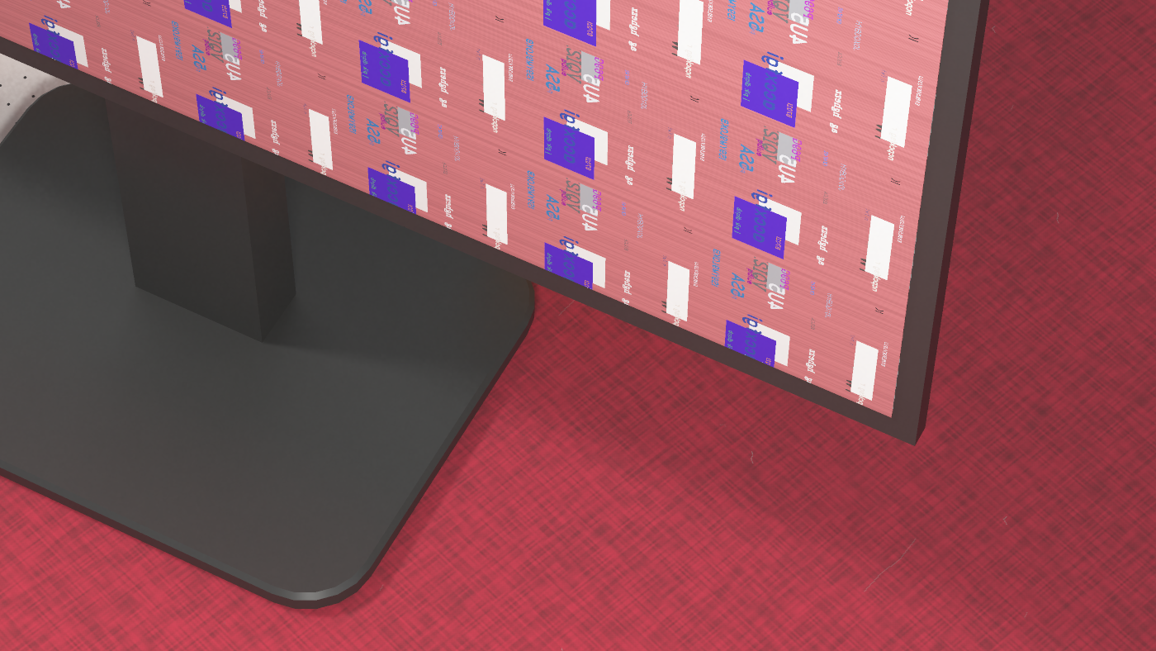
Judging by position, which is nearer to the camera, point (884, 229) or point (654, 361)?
point (884, 229)

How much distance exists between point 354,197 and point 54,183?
0.211 meters

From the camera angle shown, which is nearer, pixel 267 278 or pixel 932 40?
pixel 932 40

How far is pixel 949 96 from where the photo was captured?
1.035 metres

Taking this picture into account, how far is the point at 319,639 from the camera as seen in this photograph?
1.297 meters

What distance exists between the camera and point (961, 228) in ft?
4.599

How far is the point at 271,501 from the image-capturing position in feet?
4.323

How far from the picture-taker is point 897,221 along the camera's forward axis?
3.581 feet

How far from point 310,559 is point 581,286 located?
0.169 metres

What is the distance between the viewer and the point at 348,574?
1300mm

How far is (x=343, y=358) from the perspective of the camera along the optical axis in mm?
1353

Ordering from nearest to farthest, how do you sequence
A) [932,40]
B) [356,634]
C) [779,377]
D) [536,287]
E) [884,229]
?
1. [932,40]
2. [884,229]
3. [779,377]
4. [356,634]
5. [536,287]

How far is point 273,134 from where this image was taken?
4.013 ft

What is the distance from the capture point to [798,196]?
1106mm

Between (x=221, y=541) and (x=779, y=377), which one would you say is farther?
(x=221, y=541)

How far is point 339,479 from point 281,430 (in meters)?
0.030

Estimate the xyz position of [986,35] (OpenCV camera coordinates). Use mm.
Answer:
(162, -115, 1456)

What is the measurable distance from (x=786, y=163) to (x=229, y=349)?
327mm

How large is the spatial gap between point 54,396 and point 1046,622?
1.212ft

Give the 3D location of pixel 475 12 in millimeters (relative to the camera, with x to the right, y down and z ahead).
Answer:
(-31, -95, 1115)

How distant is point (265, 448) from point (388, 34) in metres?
0.236

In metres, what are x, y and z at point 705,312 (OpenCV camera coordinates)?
(0.041, -0.004, 1.179)

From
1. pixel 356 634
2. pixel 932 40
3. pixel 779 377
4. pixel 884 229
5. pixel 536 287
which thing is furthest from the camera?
pixel 536 287
